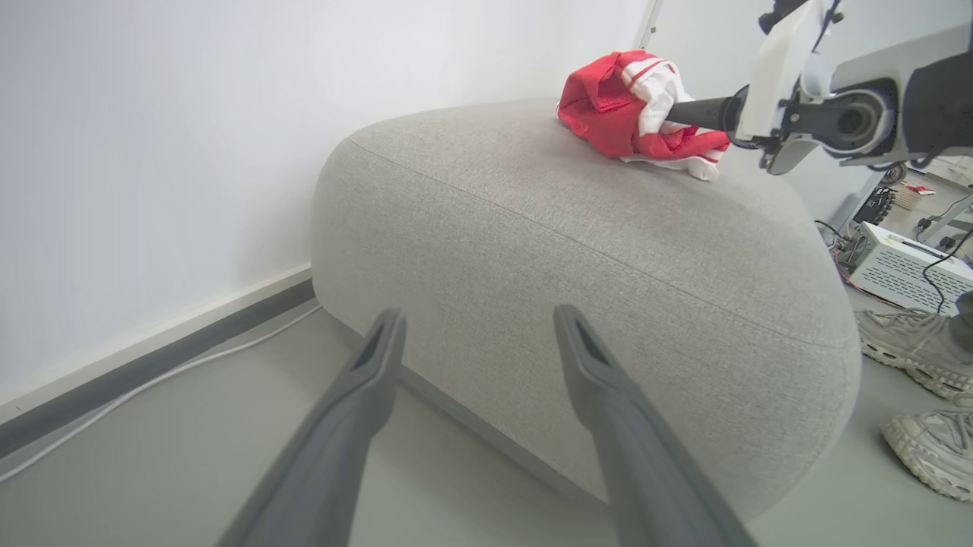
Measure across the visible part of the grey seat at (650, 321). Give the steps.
Real size ~ 51.2 cm
Endpoints: (313, 227), (858, 379)
Size in pixels = sqrt((858 - 313)**2 + (379 - 227)**2) = 566 px
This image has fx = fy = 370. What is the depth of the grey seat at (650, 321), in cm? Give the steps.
Distance from the camera = focal length * real size / size in pixels = 370 * 51.2 / 566 = 33.5 cm
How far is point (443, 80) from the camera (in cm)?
69.1
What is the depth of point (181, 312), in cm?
49.3
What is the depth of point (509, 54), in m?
0.810
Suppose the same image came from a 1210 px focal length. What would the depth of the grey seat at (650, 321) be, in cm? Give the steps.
Distance from the camera = focal length * real size / size in pixels = 1210 * 51.2 / 566 = 109.5 cm
